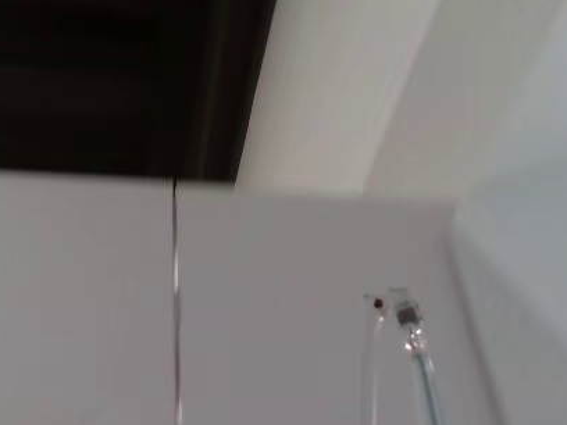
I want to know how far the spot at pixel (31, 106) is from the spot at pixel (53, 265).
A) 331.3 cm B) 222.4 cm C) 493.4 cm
A
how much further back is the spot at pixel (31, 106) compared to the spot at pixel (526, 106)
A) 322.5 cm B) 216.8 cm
A
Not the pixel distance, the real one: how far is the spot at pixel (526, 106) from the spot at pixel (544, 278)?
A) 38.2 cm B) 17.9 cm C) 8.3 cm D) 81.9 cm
B
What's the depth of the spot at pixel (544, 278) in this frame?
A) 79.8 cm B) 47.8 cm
A
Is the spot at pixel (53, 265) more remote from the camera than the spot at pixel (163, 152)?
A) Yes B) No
B
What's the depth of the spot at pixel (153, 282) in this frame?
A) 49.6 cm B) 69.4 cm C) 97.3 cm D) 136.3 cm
C
